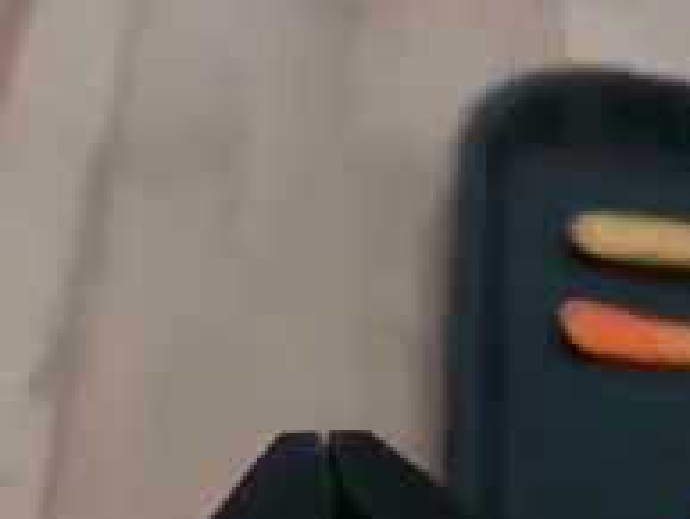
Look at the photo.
Query: what is distance of the spot at pixel (130,427) to the camera
[cm]
Result: 34 centimeters
Query: Is the spot at pixel (323,155) nearer the camera than the spot at pixel (37,402), or is it the reverse?
Result: The spot at pixel (37,402)
Query: Could you check which is nearer to the camera, the spot at pixel (359,248) or the spot at pixel (30,513)?
Result: The spot at pixel (30,513)
Query: Which has the larger depth value, the spot at pixel (316,377) or the spot at pixel (477,76)?
Result: The spot at pixel (477,76)
